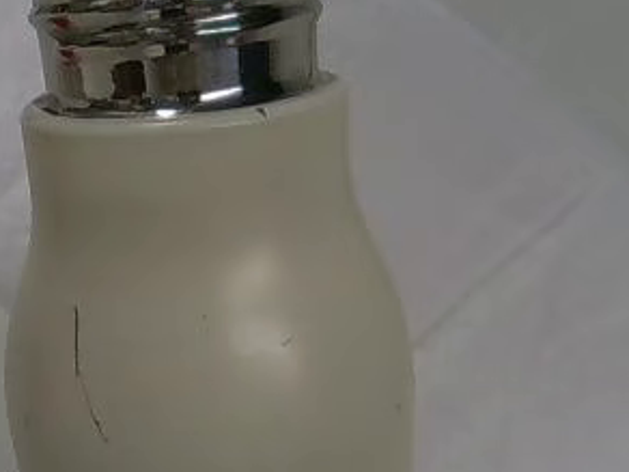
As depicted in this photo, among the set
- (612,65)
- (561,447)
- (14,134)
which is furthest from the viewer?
(612,65)

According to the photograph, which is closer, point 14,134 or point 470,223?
point 470,223

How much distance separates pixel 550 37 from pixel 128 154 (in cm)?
62.4

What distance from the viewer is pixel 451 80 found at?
1.732ft

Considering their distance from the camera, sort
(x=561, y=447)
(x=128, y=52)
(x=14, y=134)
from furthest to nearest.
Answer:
(x=14, y=134), (x=561, y=447), (x=128, y=52)

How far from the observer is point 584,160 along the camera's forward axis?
1.681ft

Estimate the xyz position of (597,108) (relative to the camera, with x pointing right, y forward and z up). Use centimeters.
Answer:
(21.5, 70.2, 9.5)

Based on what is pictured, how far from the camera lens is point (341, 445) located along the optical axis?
0.416 feet

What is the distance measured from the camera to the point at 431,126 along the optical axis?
52.9cm

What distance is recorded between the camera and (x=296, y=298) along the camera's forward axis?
12.2 cm

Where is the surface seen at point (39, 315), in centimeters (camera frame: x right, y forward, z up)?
(-4.2, 12.4, -1.2)

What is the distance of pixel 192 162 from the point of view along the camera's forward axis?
0.11 metres

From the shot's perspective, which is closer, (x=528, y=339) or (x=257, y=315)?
(x=257, y=315)

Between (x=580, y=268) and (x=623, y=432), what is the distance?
9.9 cm

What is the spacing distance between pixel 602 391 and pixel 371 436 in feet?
1.36

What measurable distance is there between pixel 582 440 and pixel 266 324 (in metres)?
0.44

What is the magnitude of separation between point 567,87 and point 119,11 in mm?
632

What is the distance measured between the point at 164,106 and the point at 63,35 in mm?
18

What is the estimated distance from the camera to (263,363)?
0.390 ft

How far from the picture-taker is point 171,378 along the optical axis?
0.12m

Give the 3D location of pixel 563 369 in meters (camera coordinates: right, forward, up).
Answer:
(0.145, 0.514, -0.079)

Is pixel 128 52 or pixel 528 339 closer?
pixel 128 52

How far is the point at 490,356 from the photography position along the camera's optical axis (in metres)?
0.52
